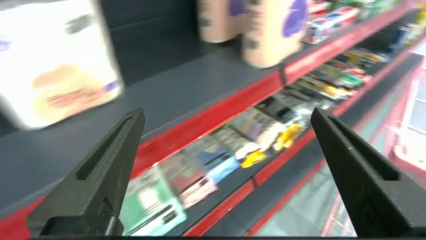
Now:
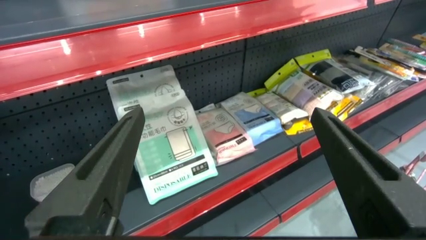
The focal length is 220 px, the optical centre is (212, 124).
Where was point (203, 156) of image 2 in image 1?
[170, 205]
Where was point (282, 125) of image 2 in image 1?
[238, 160]
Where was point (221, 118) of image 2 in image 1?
[184, 162]
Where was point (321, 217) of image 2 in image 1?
[286, 223]
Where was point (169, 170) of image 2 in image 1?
[141, 225]
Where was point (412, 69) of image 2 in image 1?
[339, 87]
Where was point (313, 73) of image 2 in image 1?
[262, 106]
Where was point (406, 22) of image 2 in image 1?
hidden
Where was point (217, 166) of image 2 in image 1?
[186, 209]
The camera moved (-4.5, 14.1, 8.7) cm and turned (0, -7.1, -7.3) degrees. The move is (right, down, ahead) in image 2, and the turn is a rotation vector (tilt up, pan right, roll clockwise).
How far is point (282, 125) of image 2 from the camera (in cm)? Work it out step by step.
Same point in image 1: (238, 160)
Lens distortion: small
Corrected for the turn = (238, 160) rotated by (0, 7.1, 7.3) degrees = (261, 166)
Shift in y = 166 - 125 = 41 px
Pixels from centre = 166 - 124 = 42 px
Depth = (focal length · move down - pixels from centre · move ahead) / shift = (220 · 14.1 - 42 · 8.7) / 41 = (3102 - 365.4) / 41 = 2736.6 / 41 = 66.7 cm
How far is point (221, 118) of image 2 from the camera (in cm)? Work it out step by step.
Same point in image 1: (184, 162)
Lens distortion: small
Corrected for the turn = (184, 162) rotated by (0, 7.1, 7.3) degrees = (207, 160)
Shift in y = 160 - 118 = 42 px
Pixels from centre = 160 - 124 = 36 px
Depth = (focal length · move down - pixels from centre · move ahead) / shift = (220 · 14.1 - 36 · 8.7) / 42 = (3102 - 313.2) / 42 = 2788.8 / 42 = 66.4 cm
